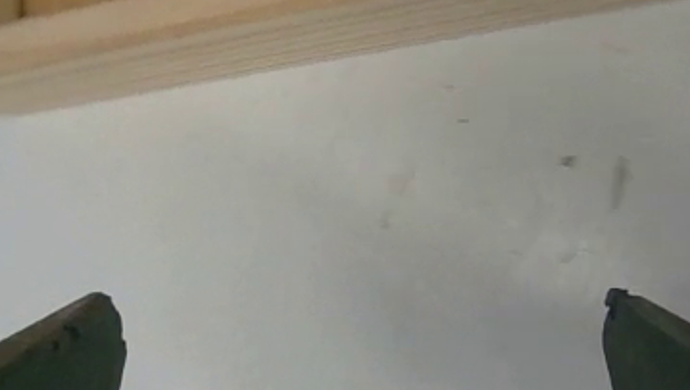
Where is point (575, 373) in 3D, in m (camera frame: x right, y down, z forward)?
(0.068, 0.053, 0.241)

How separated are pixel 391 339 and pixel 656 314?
0.458 ft

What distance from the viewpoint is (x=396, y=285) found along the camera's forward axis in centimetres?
26.4

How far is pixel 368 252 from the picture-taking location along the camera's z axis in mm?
269

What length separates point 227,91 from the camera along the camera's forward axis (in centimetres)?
29.4

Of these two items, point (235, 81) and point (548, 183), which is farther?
point (235, 81)

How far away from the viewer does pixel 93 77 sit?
0.930 feet

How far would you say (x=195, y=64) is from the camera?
274mm

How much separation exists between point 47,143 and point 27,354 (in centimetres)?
22.5

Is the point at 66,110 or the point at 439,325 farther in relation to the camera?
the point at 66,110

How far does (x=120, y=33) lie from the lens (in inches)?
9.91

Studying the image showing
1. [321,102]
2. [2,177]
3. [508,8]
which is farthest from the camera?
[2,177]

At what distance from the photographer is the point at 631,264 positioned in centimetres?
23.8

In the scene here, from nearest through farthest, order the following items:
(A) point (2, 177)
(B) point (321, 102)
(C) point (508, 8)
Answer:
(C) point (508, 8) → (B) point (321, 102) → (A) point (2, 177)

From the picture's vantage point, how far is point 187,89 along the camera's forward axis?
300 millimetres

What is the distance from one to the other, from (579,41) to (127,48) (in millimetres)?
137

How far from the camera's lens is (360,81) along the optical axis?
27.6 centimetres

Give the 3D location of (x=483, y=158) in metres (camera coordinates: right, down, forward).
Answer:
(0.043, -0.011, 0.258)

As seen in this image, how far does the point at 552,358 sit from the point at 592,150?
0.207ft

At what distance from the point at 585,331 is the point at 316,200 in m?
0.096

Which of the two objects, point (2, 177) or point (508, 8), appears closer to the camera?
point (508, 8)

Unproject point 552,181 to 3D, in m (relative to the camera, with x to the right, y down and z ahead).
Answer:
(0.063, -0.004, 0.249)

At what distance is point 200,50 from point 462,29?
0.081 m
